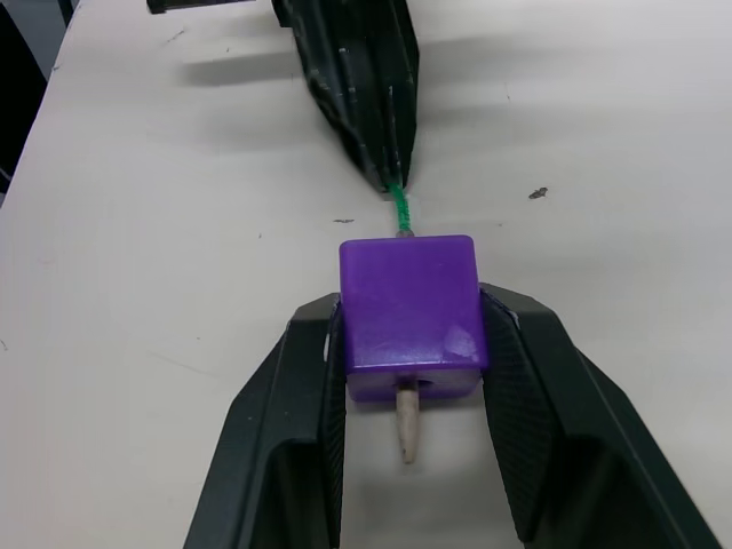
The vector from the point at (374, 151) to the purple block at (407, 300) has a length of 49 mm.
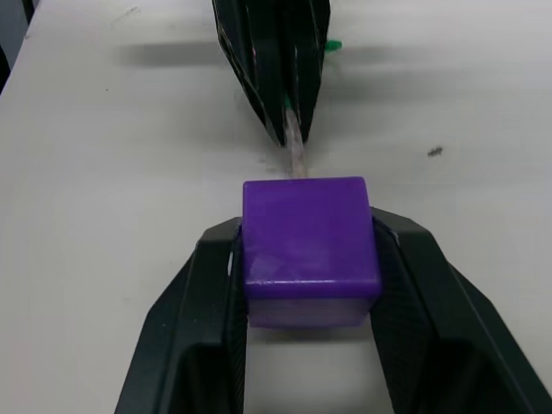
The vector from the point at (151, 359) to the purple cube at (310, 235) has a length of 39 mm.
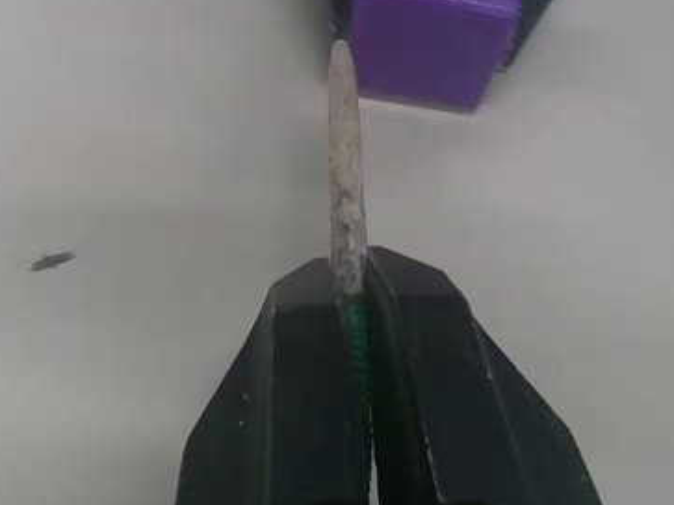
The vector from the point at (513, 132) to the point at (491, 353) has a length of 89 mm.
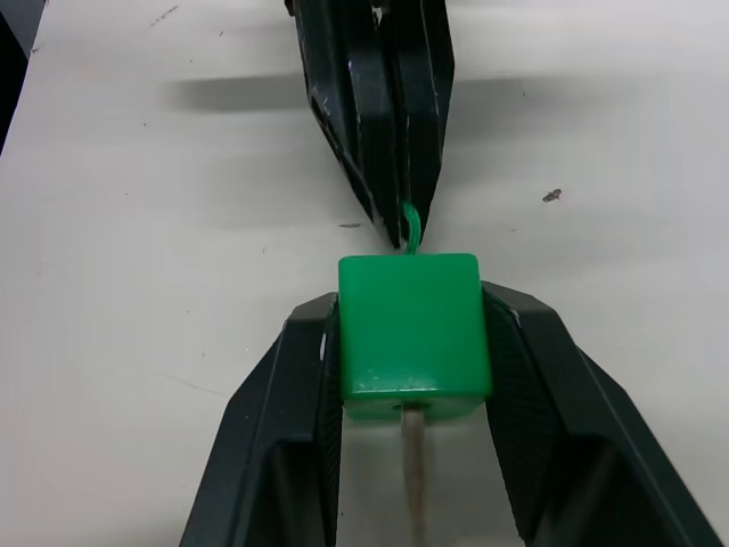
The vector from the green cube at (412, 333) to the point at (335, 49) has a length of 63 mm.
